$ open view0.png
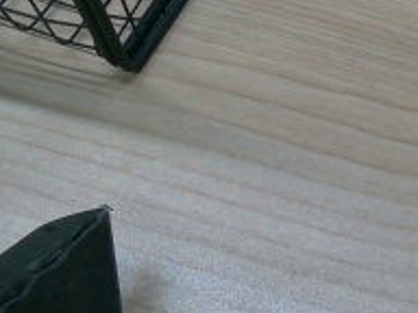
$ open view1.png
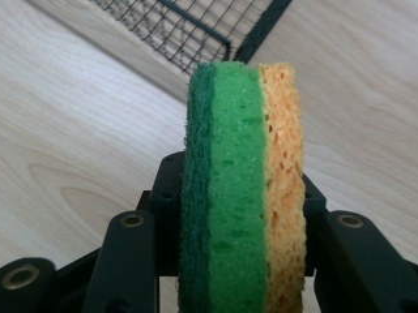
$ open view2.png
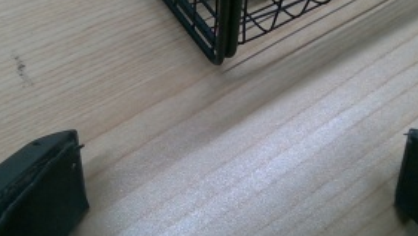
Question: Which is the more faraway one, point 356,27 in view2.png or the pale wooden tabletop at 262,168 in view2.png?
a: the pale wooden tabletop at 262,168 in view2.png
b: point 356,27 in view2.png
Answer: b

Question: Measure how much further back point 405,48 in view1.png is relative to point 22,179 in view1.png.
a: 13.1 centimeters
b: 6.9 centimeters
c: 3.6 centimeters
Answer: c

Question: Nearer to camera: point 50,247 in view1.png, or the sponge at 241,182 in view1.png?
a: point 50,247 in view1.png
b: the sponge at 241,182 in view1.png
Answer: b

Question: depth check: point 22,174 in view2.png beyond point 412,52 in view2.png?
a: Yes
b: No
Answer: b

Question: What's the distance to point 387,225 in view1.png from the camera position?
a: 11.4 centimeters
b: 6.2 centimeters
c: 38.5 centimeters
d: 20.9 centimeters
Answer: d

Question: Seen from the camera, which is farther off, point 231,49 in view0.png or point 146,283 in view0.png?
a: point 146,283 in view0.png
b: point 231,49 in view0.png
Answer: b

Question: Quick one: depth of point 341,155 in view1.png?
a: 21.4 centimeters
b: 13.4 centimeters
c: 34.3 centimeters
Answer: a

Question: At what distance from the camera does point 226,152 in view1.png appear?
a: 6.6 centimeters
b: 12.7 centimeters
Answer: a

